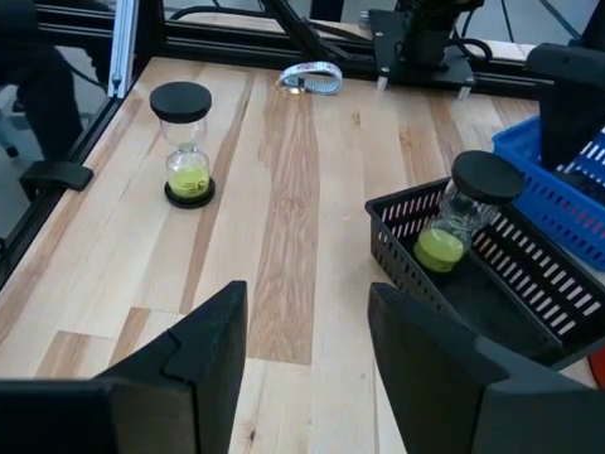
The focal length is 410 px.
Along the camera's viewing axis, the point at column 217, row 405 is 0.072 m out.
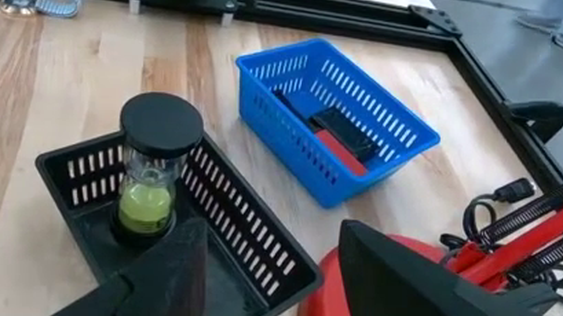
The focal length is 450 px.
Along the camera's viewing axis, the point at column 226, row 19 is 0.519 m out.
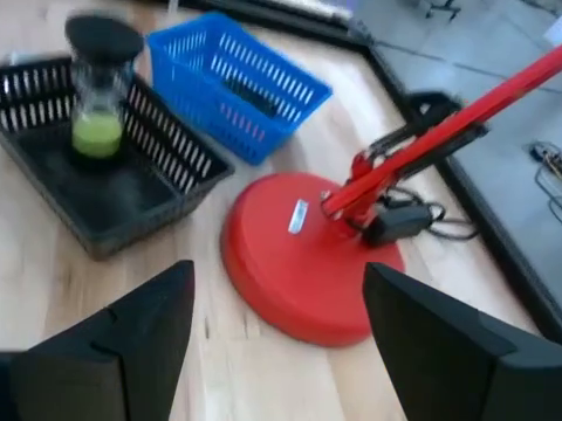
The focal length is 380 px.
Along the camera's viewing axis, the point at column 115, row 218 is 0.260 m out.
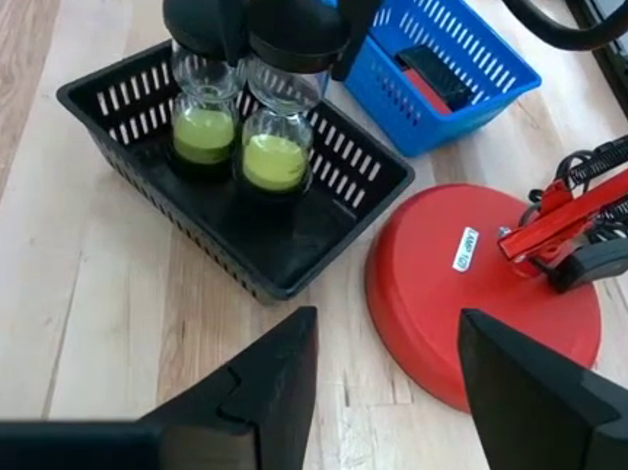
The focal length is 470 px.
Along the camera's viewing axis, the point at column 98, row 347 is 0.233 m out.
